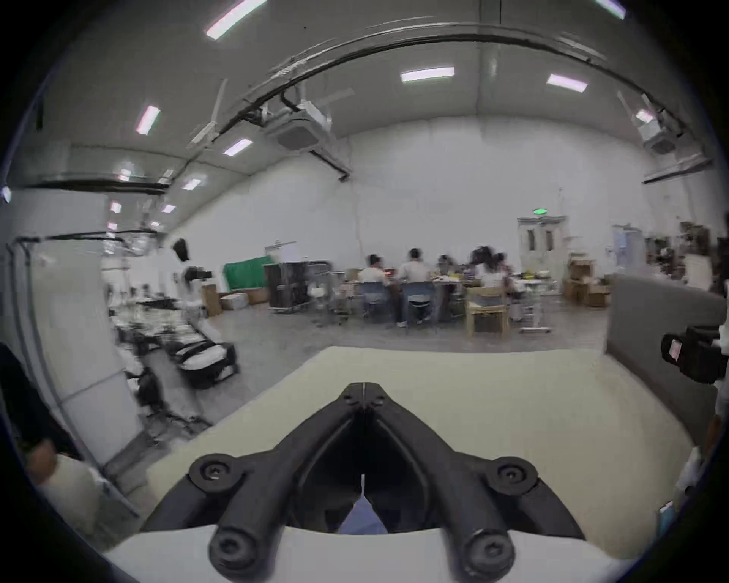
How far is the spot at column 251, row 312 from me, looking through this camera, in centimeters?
Roughly 573.3 cm from the viewpoint.
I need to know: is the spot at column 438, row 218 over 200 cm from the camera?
Yes
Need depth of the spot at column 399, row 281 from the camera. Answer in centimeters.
328.3 cm or so.
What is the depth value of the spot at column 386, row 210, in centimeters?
Looks like 593.9 cm.
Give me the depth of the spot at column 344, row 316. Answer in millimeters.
Depth: 4572 mm.
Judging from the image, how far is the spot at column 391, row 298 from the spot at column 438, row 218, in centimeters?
322.0 cm or so.
